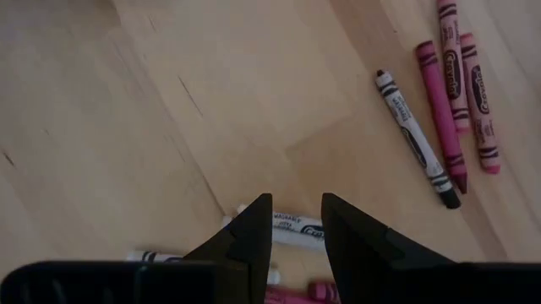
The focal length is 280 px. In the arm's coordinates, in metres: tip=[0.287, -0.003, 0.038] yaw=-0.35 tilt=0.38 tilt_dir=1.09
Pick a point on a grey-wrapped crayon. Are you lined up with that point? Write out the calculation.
Grey-wrapped crayon: pixel (290, 230)
Going straight down, the gripper lands at: (287, 187)
Offset right in the picture: about 0.001 m
Offset up in the picture: about -0.022 m
Picture right, in the arm's axes = (cos(yaw), sin(yaw)) = (cos(-0.35), sin(-0.35)) = (0.939, -0.343)
Picture up, in the arm's axes = (-sin(yaw), cos(yaw)) = (0.343, 0.939)
Move = offset right * picture right + offset up * picture up = 0.001 * (0.939, -0.343) + (-0.022) * (0.343, 0.939) = (-0.007, -0.021) m
Target = tip + move = (0.287, -0.003) + (-0.007, -0.021) = (0.280, -0.024) m
Length of the move = sqrt((-0.007)^2 + (-0.021)^2) = 0.022 m
Lined up (within 0.02 m)? 0.022 >= 0.02, so no
